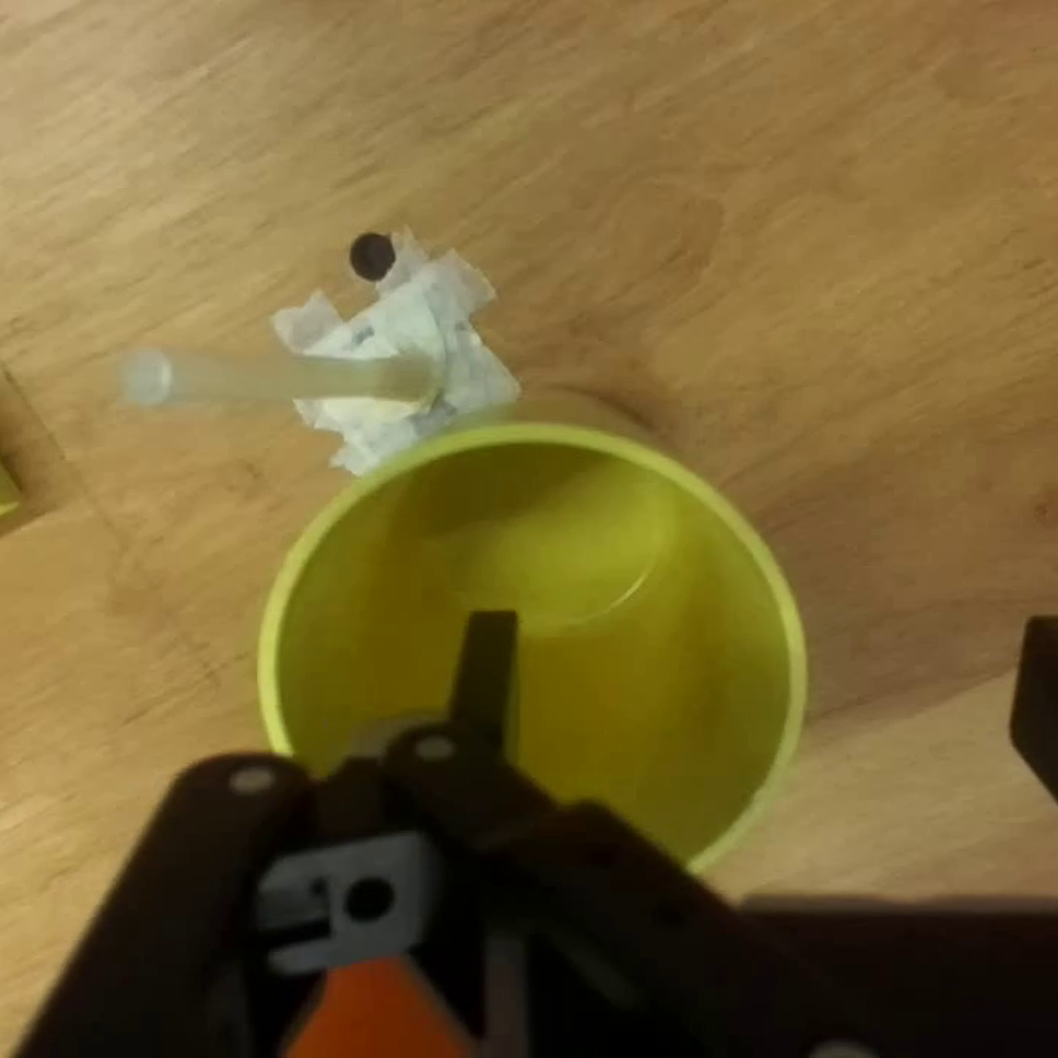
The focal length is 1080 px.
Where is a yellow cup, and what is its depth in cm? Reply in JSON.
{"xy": [534, 516], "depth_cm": 22.9}
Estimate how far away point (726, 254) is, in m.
0.215
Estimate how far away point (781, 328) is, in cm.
21.9
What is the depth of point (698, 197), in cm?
21.2
